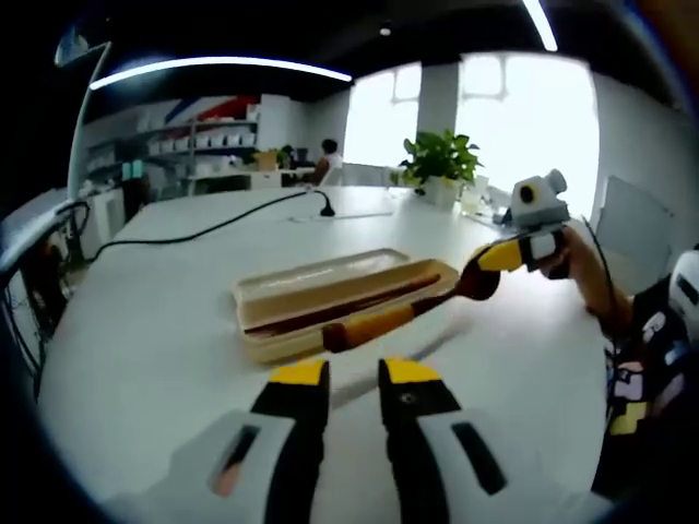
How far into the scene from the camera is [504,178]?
2.05m

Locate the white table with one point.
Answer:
(142,361)

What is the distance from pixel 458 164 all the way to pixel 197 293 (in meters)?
1.04

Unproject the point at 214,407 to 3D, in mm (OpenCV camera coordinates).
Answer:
(-87, 91, 97)

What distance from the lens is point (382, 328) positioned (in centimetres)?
11.9

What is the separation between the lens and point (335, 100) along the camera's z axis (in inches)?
159.86

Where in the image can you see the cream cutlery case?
(286,329)

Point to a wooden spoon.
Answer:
(376, 324)

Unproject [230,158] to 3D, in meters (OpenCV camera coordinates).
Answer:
(-1.610, -1.277, 2.402)

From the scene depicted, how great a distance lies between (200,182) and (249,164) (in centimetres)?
127.8

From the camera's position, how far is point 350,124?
3.88 m

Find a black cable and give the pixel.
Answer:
[218, 224]

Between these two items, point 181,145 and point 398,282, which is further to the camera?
point 181,145

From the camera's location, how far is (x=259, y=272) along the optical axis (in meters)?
0.26

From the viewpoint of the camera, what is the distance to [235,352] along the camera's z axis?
0.14 meters

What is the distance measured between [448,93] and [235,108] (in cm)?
423.7

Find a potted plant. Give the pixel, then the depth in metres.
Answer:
[439, 153], 0.904 metres

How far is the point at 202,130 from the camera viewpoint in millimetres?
3336

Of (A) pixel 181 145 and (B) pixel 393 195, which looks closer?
(B) pixel 393 195

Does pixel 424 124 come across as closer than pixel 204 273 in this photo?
No

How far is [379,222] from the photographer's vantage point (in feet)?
1.78

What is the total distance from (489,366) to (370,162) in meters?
3.96
